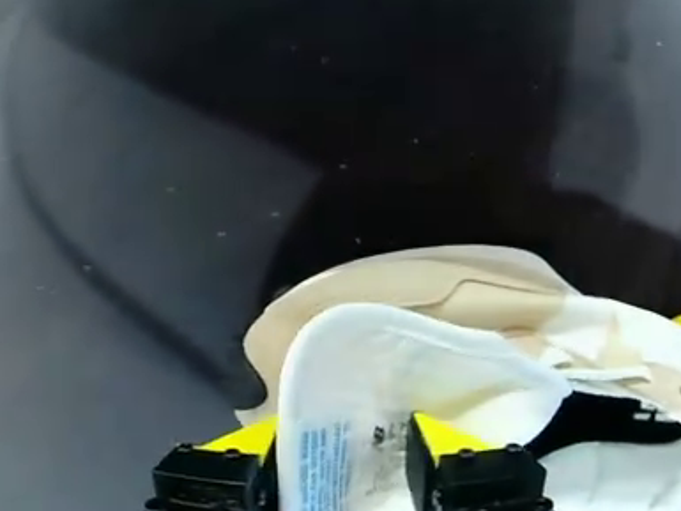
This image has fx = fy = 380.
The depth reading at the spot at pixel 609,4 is 16.6 centimetres.
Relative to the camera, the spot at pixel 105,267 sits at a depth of 17.2 centimetres.
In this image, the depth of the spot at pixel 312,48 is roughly 16.8 centimetres.
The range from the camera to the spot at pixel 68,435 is 17.6 centimetres.
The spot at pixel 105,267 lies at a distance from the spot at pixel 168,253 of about 4.1 centimetres.
